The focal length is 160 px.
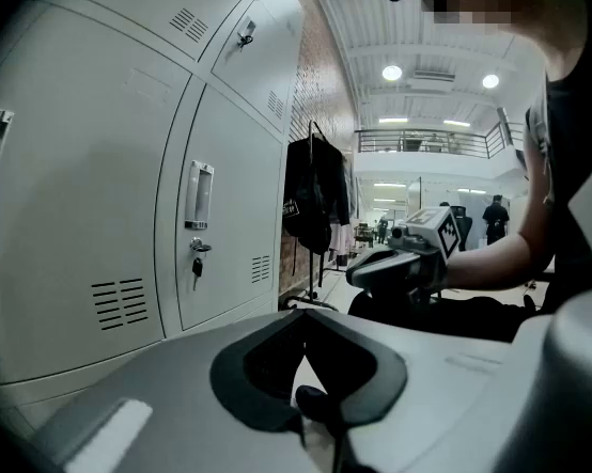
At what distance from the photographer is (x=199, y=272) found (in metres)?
0.261

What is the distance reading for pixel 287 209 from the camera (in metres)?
0.876

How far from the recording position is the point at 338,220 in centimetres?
113.2

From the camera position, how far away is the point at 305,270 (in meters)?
1.830
